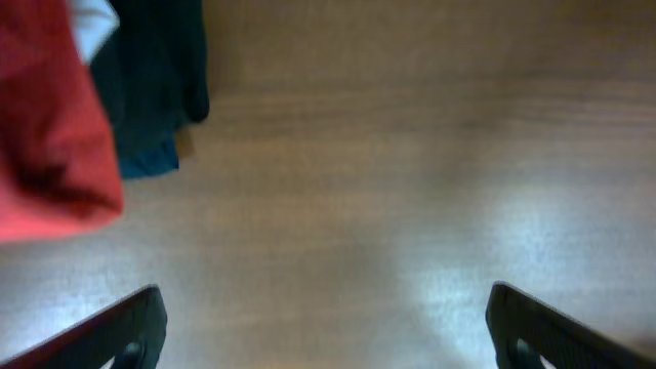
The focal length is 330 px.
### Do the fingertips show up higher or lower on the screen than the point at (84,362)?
higher

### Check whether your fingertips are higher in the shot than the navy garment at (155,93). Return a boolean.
false

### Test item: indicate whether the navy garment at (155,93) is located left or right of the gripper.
left

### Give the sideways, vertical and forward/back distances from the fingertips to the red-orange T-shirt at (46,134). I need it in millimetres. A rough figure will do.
left 118, up 30, forward 62

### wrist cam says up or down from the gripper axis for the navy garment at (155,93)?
up

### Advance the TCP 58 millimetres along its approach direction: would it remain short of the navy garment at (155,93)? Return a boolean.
true

